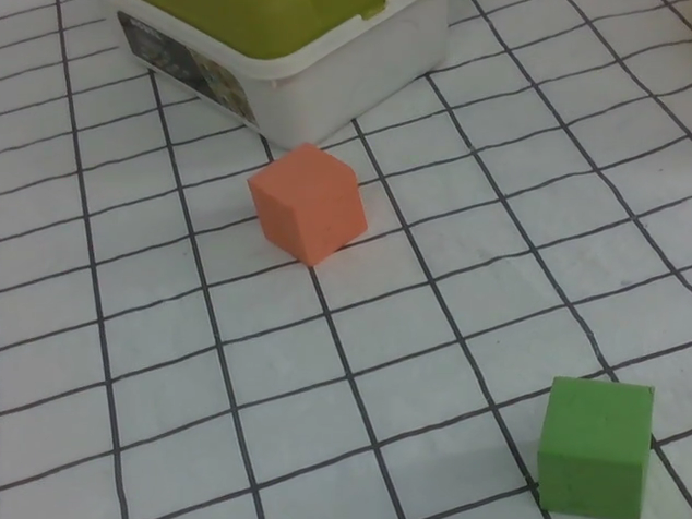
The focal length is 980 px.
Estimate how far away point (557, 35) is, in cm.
56.2
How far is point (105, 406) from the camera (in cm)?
40.9
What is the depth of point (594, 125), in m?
0.499
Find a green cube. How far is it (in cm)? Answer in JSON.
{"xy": [595, 447], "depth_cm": 32.1}
